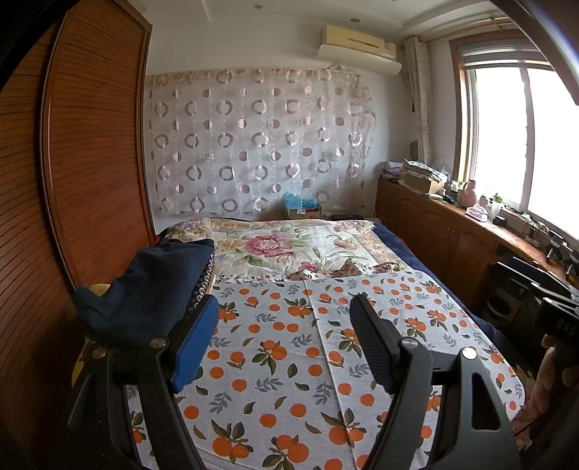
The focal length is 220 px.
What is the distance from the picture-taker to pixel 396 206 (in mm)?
1952

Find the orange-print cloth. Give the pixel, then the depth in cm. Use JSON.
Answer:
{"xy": [289, 361], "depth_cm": 31.4}

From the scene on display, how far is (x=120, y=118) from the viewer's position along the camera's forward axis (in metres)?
0.710

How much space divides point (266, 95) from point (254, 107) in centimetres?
15.7

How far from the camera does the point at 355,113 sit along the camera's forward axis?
186.6 cm

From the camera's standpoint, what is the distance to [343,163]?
2071 millimetres

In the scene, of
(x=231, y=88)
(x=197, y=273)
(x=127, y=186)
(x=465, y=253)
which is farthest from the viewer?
(x=231, y=88)

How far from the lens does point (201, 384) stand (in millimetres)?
263

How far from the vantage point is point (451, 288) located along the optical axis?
50.97 inches

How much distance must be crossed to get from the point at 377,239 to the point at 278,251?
651 millimetres

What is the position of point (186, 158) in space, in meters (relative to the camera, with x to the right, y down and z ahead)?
(-0.905, -0.795, 1.852)

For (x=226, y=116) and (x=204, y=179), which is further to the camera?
(x=204, y=179)

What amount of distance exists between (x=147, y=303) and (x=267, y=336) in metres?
0.208

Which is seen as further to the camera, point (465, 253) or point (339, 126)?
point (339, 126)

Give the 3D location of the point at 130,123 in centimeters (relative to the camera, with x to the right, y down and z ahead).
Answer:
(-76.7, -60.6, 81.0)

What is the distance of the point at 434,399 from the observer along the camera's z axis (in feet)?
0.710

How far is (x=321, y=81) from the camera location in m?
1.696

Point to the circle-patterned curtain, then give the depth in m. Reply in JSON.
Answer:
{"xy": [253, 141], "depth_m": 1.884}

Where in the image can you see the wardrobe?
(89, 144)

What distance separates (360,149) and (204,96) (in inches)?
62.98
